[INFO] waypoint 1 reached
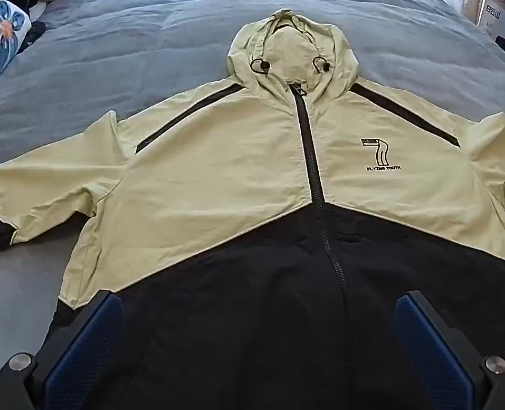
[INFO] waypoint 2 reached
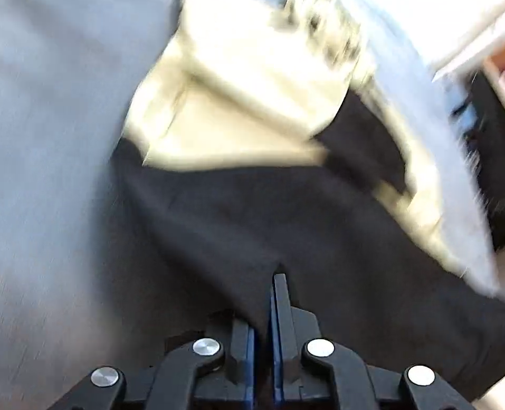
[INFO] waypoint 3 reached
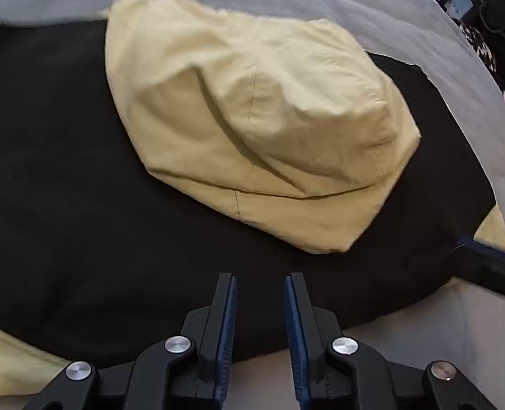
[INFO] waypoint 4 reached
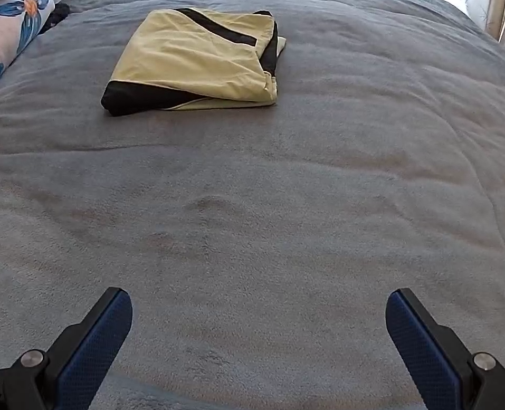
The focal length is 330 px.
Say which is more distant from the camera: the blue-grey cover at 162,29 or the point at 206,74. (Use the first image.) the blue-grey cover at 162,29
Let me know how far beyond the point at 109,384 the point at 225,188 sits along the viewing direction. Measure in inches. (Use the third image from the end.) around 7.8 inches
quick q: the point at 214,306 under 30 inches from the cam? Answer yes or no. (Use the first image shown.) yes
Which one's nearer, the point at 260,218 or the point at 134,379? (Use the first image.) the point at 134,379
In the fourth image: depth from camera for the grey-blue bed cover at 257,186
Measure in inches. around 15.4 inches
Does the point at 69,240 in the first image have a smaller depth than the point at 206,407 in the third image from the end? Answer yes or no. no
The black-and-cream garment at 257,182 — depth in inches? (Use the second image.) around 11.3 inches
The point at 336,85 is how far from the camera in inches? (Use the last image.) around 21.1 inches
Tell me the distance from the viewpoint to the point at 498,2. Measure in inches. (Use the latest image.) around 35.3 inches
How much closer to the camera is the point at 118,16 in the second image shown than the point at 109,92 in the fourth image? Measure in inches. 7.4 inches
